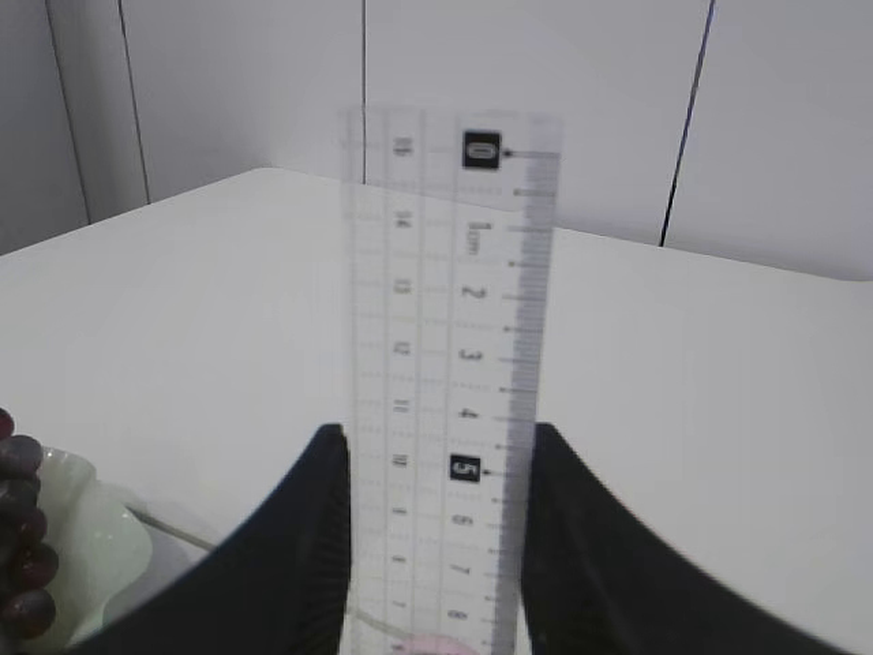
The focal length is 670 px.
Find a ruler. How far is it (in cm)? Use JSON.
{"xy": [450, 214], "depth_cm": 9.8}
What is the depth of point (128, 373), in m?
0.485
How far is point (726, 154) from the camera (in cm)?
74.8
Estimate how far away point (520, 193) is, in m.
0.095
